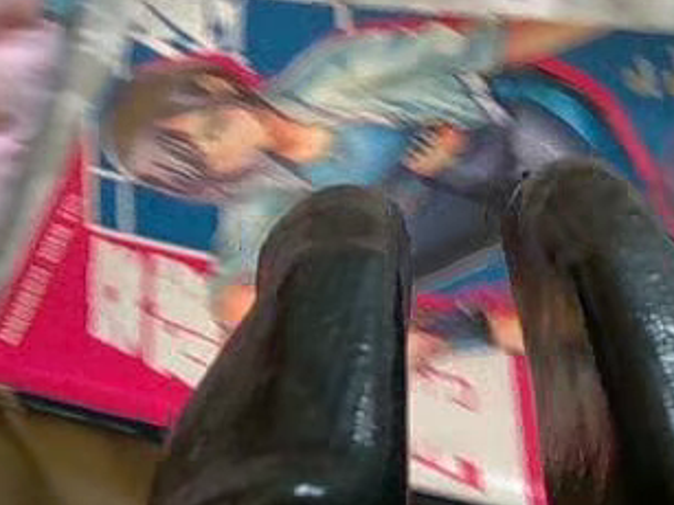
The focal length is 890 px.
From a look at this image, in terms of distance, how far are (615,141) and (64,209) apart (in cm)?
16.1

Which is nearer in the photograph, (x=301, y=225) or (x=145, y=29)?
(x=301, y=225)

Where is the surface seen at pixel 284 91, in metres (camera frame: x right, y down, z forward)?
(-0.016, -0.050, 0.280)

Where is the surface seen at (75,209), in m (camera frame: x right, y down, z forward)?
(-0.076, -0.012, 0.268)

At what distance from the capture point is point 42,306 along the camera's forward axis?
254 millimetres

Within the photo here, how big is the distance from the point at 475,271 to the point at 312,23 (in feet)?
0.35

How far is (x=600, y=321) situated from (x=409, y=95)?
0.21 m

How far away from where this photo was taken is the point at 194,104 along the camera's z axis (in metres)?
0.28

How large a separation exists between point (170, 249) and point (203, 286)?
0.054 feet

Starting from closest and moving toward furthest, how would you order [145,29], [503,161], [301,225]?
[301,225]
[503,161]
[145,29]

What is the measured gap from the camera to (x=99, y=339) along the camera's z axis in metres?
0.25

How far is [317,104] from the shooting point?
27.6cm

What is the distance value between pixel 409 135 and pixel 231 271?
0.07 metres

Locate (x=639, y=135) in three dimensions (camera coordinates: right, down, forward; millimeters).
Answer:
(85, -33, 241)

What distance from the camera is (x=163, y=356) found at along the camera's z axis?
0.24 meters

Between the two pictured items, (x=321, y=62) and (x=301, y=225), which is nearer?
(x=301, y=225)

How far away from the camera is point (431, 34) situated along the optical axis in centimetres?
27.8

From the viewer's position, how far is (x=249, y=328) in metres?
0.08

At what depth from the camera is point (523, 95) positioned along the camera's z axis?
25.8 cm

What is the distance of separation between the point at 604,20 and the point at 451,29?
53mm

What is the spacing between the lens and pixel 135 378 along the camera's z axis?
0.778 ft

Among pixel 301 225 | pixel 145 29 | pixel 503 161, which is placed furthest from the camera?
pixel 145 29
